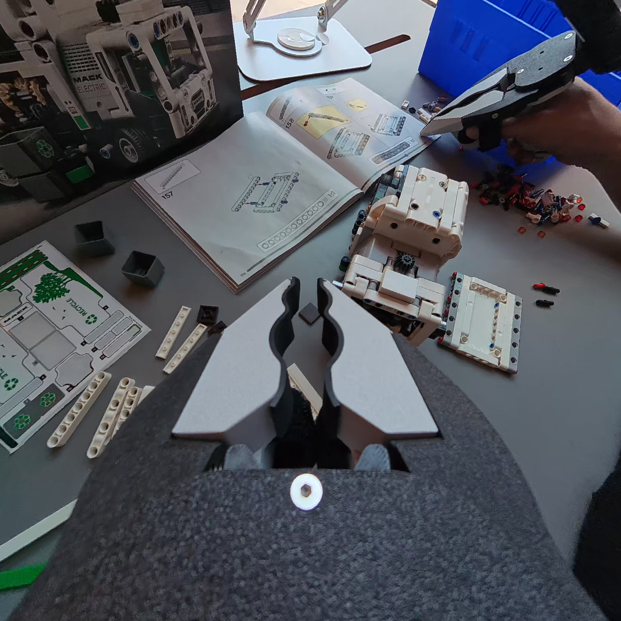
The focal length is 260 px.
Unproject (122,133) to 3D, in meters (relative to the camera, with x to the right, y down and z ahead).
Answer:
(-0.183, -0.172, 0.254)

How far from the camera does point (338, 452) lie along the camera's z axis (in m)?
0.20

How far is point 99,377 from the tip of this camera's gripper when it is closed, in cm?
18.5

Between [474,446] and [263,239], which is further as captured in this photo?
[263,239]

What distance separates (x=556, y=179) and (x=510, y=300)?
24.6 centimetres

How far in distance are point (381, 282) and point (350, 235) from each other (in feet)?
0.41

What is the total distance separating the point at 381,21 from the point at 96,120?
58.2cm

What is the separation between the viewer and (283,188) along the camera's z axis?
296 millimetres

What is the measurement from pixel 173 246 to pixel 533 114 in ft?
1.39

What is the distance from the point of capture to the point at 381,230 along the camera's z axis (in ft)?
0.65

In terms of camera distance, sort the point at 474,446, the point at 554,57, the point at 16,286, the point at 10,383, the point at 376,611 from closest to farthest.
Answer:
the point at 376,611 → the point at 474,446 → the point at 10,383 → the point at 16,286 → the point at 554,57

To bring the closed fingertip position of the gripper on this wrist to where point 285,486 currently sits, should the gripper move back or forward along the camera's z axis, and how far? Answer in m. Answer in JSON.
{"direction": "back", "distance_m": 0.102}

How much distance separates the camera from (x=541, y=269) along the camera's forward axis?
301 millimetres

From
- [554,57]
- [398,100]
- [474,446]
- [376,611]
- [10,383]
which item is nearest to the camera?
[376,611]

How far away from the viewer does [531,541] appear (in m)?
0.05

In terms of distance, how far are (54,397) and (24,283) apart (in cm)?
11.2

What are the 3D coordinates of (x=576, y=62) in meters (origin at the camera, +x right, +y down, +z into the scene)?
(0.256, -0.238, 0.250)

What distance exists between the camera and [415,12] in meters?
0.54

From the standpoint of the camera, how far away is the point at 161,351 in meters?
0.22

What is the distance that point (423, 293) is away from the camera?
18.4 centimetres

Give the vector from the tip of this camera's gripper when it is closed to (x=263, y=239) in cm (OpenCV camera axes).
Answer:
(-4.9, -6.0, 11.9)

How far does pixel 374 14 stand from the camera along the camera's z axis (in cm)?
51.6

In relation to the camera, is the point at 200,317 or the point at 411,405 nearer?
the point at 411,405

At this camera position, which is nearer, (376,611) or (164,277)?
(376,611)

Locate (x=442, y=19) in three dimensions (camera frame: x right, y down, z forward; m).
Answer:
(0.192, -0.422, 0.378)

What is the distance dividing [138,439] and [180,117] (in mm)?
343

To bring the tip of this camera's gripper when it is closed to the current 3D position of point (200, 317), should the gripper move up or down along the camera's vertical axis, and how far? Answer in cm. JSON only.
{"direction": "down", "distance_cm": 2.1}
